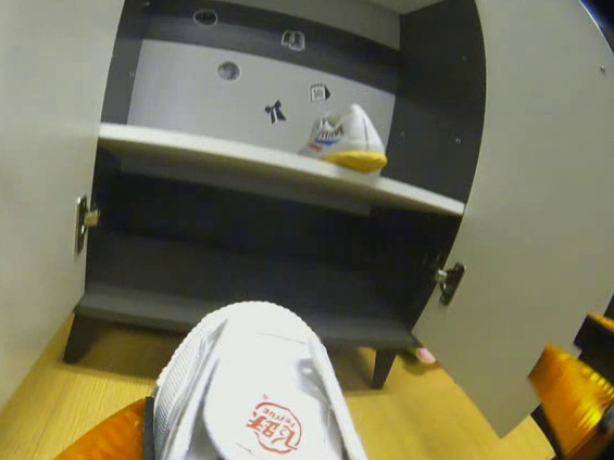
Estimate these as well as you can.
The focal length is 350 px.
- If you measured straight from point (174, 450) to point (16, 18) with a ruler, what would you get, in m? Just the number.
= 0.240
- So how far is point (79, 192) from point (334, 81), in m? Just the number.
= 0.554
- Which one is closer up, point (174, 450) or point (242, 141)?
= point (174, 450)
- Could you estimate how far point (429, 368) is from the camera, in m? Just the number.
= 0.605
